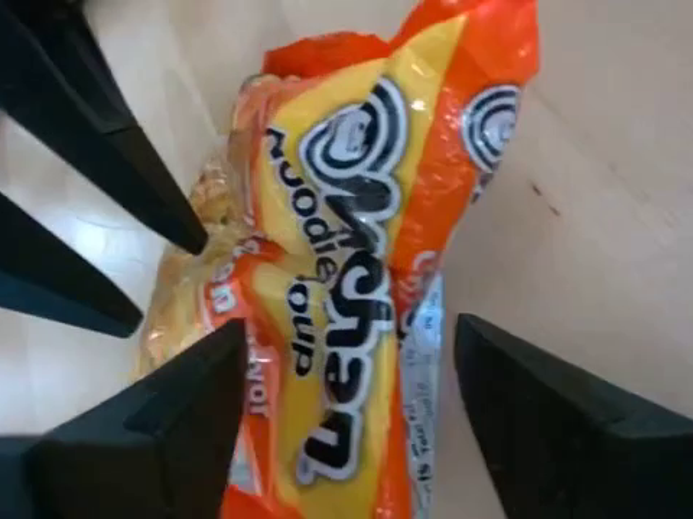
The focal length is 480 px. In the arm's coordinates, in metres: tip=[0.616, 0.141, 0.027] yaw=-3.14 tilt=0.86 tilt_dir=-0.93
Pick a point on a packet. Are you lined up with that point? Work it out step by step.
Packet: pixel (365, 216)
Where the gripper would land if lowered straight down: (353, 339)
Error right in the image ≈ 0.017 m
Error up in the image ≈ 0.018 m
Image right, in the arm's axes = (cos(yaw), sin(yaw)) = (cos(-3.14), sin(-3.14)) = (-1.000, -0.002)
Image up, in the arm's axes = (-sin(yaw), cos(yaw)) = (0.002, -1.000)
Move = error right × image right + error up × image up = 0.017 × (-1.000, -0.002) + 0.018 × (0.002, -1.000) = (-0.017, -0.018) m
Goal = tip + move = (0.616, 0.141) + (-0.017, -0.018) = (0.599, 0.123) m
Distance to move = √((-0.017)² + (-0.018)²) = 0.025 m
Lined up (within 0.02 m)? 0.025 ≥ 0.02, so no
